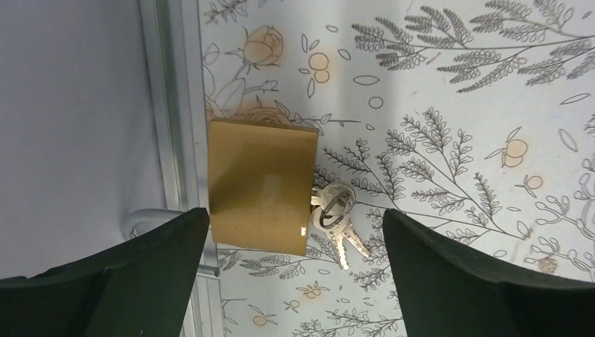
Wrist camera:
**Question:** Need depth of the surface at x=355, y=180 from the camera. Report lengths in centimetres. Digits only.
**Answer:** 15.9

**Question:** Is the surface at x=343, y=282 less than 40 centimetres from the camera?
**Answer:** yes

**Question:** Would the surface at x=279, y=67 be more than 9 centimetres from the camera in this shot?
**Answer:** yes

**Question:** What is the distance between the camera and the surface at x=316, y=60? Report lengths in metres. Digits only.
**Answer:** 0.142

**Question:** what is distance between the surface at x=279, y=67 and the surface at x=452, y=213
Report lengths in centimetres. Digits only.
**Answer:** 11.5

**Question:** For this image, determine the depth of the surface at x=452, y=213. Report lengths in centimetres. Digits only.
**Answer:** 16.0

